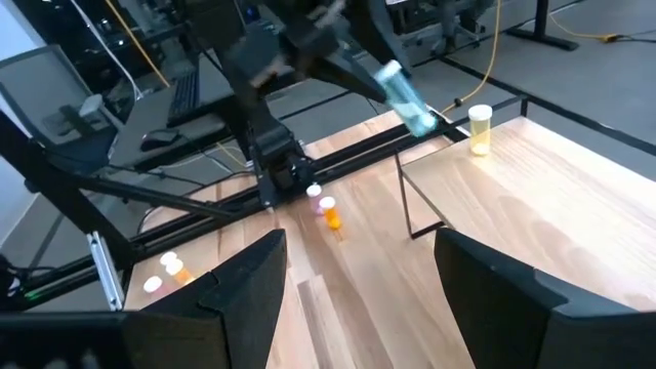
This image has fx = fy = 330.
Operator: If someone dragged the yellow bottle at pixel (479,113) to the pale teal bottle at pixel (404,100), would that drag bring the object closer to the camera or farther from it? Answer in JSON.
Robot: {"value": "closer"}
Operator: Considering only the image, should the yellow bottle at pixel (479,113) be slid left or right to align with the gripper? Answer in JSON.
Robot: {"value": "left"}
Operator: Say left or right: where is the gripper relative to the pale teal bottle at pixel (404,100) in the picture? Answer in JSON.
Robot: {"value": "left"}
